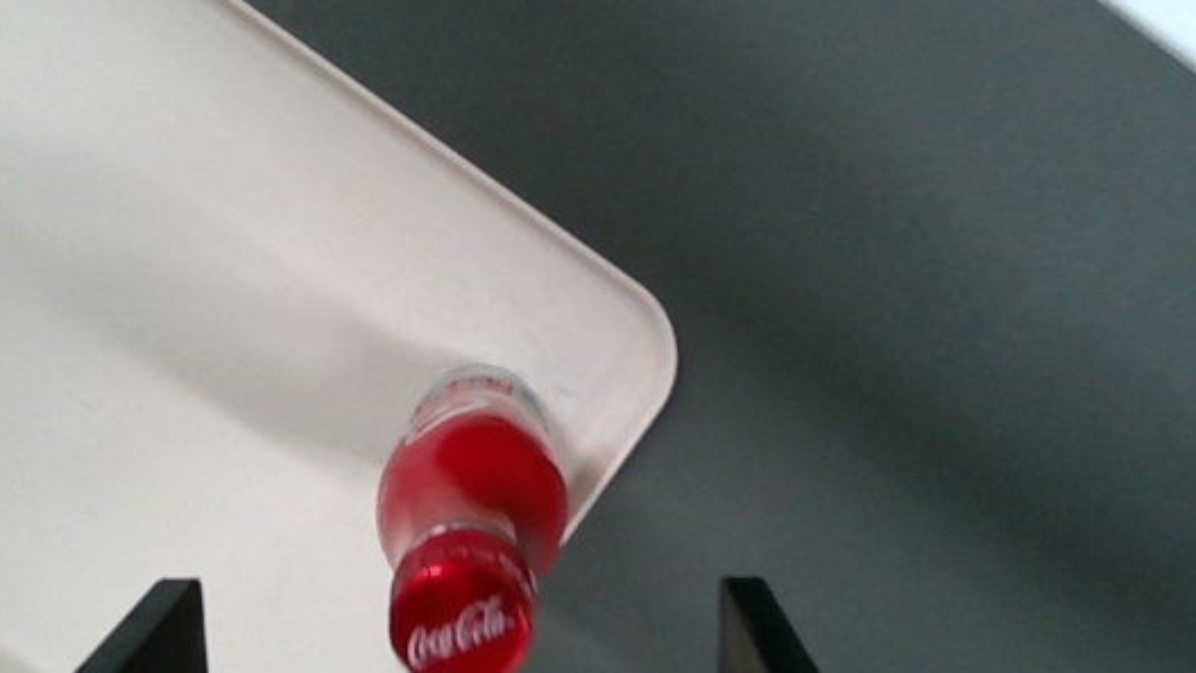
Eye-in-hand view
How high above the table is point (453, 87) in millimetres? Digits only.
0
